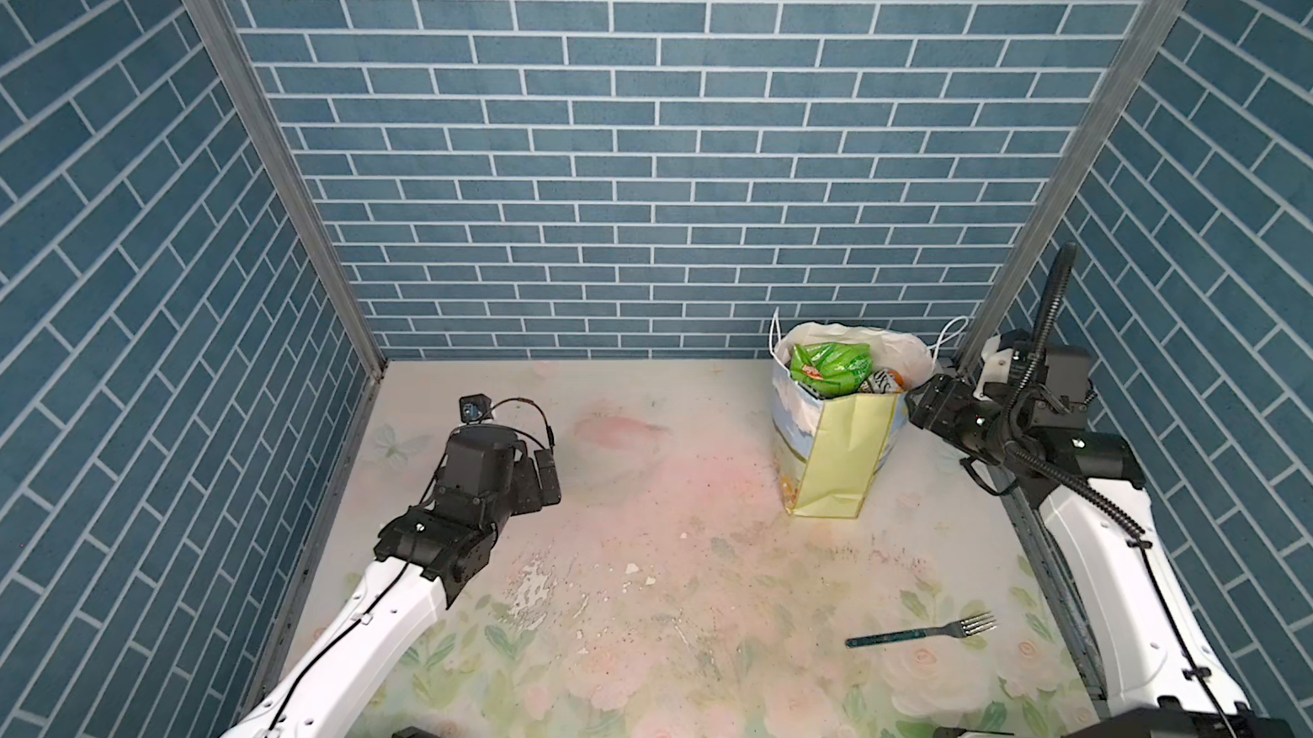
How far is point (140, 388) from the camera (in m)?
0.70
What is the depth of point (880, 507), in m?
1.02
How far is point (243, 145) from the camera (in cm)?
89.3
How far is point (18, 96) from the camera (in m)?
0.56
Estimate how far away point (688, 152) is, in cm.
95.4
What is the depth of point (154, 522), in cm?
71.4
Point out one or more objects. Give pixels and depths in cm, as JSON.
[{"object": "teal handled fork", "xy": [974, 624], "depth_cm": 89.0}]
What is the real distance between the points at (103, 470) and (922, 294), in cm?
123.5
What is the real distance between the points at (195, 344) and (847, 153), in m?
0.95
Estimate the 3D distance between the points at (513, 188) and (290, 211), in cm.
36.3
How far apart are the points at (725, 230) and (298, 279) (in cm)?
72.1
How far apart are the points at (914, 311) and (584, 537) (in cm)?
76.3
